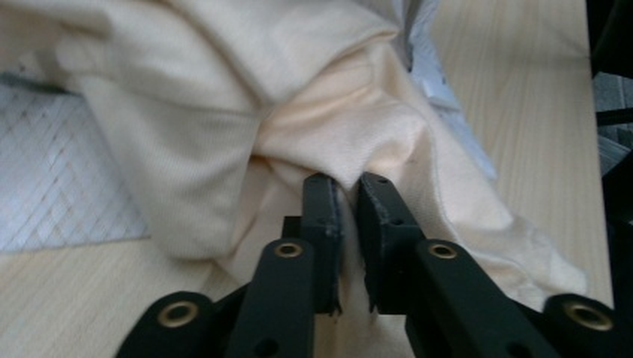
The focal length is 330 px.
Query: Estimate how far from the lens the spot at (588,175) is. Use mm.
Result: roughly 183 mm
Query: Is the spot at (105,120) out past 180 mm from the camera? Yes or no?
Result: no
Query: Need depth of the cream cloth located at (247,105) from the camera. Use mm.
Result: roughly 87 mm
Query: Distance from camera to the spot at (594,211): does it exceed 70 mm? Yes or no?
Result: yes
Query: What is the depth value of the spot at (158,225)? Use mm.
Result: roughly 95 mm
